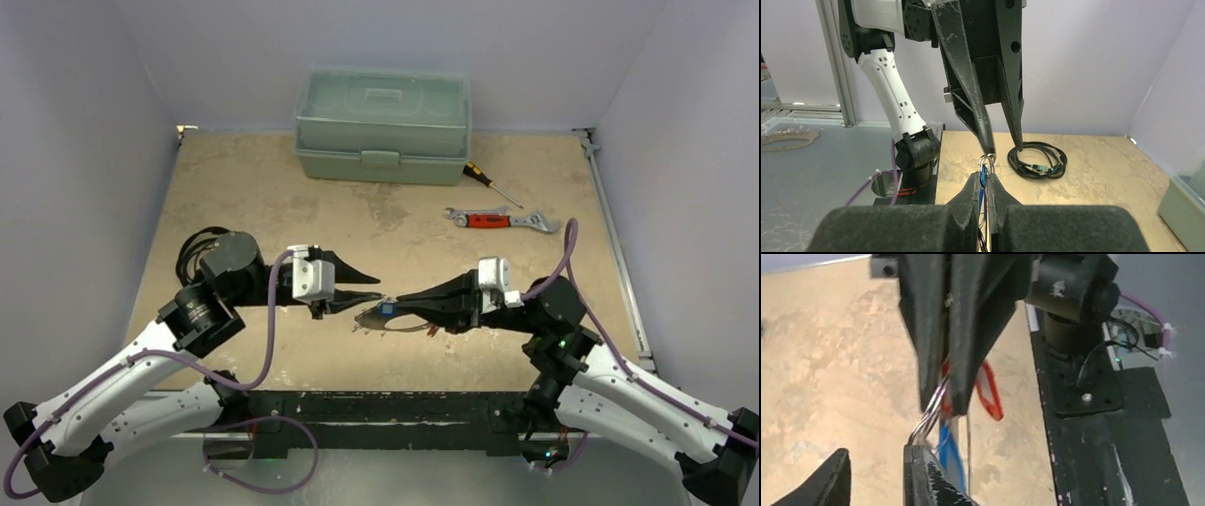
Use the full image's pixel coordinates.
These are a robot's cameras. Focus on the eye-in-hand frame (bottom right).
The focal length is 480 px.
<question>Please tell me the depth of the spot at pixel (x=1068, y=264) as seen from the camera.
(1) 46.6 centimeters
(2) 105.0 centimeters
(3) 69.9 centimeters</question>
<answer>(1)</answer>
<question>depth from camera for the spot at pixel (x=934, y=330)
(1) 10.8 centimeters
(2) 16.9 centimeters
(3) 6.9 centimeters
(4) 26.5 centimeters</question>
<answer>(2)</answer>
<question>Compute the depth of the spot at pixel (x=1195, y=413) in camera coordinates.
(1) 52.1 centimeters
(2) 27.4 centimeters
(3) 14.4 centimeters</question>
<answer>(1)</answer>
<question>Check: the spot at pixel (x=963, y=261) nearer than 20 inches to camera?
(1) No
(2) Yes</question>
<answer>(2)</answer>
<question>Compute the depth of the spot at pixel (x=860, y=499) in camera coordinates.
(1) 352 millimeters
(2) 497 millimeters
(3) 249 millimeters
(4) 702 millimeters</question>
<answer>(2)</answer>
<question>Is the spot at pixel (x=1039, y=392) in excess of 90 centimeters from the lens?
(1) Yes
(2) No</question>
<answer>(2)</answer>
